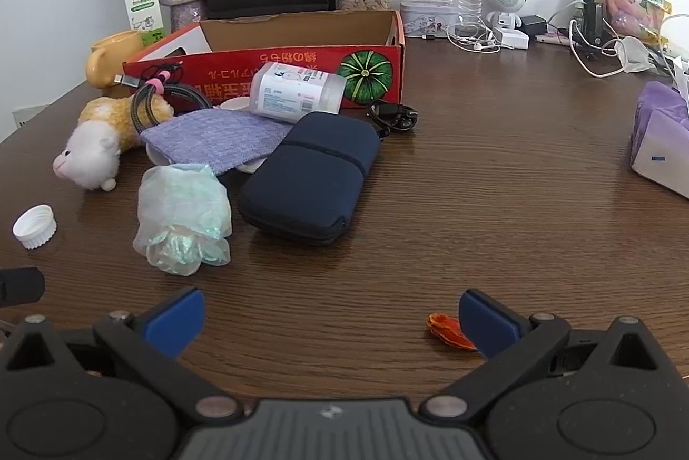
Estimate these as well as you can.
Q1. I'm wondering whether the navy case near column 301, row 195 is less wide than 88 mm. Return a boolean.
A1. true

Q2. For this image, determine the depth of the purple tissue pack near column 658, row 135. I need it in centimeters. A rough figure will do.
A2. 26 cm

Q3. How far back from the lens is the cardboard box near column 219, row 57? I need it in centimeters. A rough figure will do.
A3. 39 cm

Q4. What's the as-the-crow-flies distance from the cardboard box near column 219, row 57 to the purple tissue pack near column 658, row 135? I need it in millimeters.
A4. 440 mm

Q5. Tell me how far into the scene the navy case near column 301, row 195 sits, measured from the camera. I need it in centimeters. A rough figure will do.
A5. 24 cm

